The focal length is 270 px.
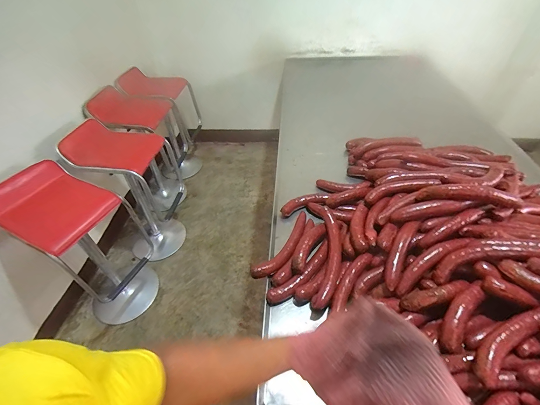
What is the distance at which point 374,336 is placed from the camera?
0.417 metres

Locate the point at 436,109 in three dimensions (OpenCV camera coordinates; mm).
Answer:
(1292, -722, 2135)

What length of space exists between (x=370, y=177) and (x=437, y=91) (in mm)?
1548

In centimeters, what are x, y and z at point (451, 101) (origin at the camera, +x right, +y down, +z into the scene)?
(136.1, -76.0, 205.5)

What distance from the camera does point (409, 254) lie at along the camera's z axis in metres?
0.778

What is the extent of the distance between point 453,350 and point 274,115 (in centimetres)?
236.5

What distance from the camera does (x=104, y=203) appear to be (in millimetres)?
1154

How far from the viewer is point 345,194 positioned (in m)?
0.989

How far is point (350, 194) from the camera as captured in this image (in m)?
0.990

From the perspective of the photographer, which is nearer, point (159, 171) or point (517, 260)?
point (517, 260)

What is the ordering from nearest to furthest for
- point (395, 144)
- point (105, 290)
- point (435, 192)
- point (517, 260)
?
point (517, 260)
point (435, 192)
point (395, 144)
point (105, 290)

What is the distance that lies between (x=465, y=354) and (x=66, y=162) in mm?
1445

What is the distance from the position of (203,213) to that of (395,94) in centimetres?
181.7

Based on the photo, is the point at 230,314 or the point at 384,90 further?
the point at 384,90

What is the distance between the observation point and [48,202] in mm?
1080

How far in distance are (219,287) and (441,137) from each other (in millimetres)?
2015

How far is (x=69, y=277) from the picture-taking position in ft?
4.671

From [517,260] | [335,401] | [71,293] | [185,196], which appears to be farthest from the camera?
[185,196]

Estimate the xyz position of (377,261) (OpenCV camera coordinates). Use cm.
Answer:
(29.9, 16.4, 77.1)

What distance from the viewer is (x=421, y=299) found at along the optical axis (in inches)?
26.47

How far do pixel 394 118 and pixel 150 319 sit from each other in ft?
7.684

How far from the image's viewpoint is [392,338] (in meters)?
0.414

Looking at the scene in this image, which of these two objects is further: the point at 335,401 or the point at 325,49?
the point at 325,49
